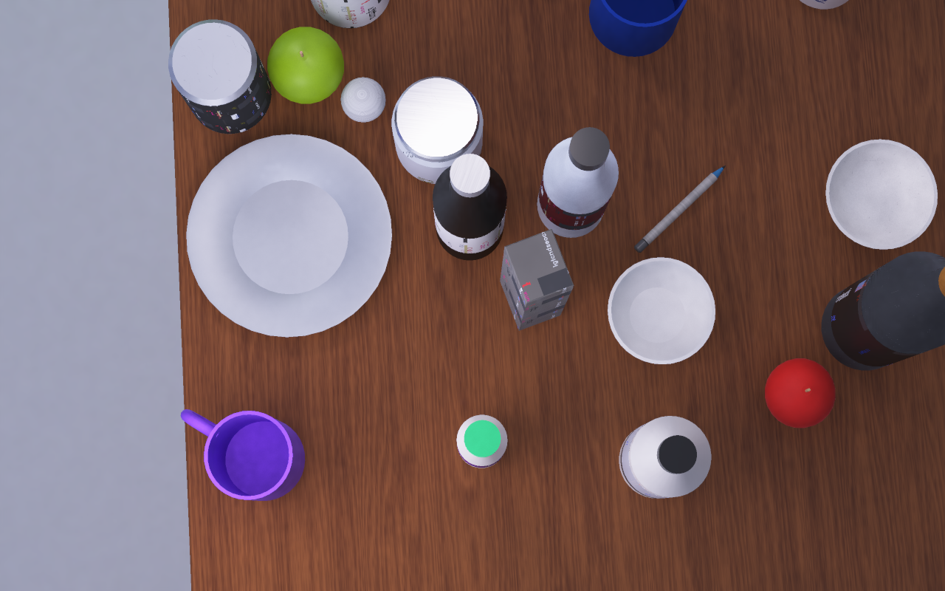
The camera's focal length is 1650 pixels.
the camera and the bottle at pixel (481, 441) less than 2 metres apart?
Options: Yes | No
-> Yes
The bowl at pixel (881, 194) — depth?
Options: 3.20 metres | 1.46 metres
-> 1.46 metres
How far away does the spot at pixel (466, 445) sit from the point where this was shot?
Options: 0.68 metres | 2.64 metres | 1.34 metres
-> 1.34 metres
